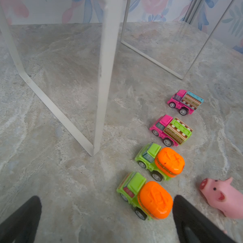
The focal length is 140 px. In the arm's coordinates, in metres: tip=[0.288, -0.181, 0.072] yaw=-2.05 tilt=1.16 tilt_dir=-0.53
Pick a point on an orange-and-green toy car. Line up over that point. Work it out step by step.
Orange-and-green toy car: pixel (145, 197)
Going straight down, the gripper lands at: (98, 217)
Gap right in the picture: about 0.041 m
Gap up in the picture: about 0.011 m
Picture right, in the arm's axes = (cos(yaw), sin(yaw)) = (cos(-2.05), sin(-2.05)) = (-0.461, -0.887)
Picture up, in the arm's axes = (-sin(yaw), cos(yaw)) = (0.887, -0.461)
Move = gap right * picture right + gap up * picture up = 0.041 * (-0.461, -0.887) + 0.011 * (0.887, -0.461) = (-0.009, -0.041) m
Goal = tip + move = (0.288, -0.181) + (-0.009, -0.041) = (0.279, -0.222) m
Distance to move = sqrt((-0.009)^2 + (-0.041)^2) = 0.042 m
Lined up before the move (within 0.02 m)? 0.042 >= 0.02, so no
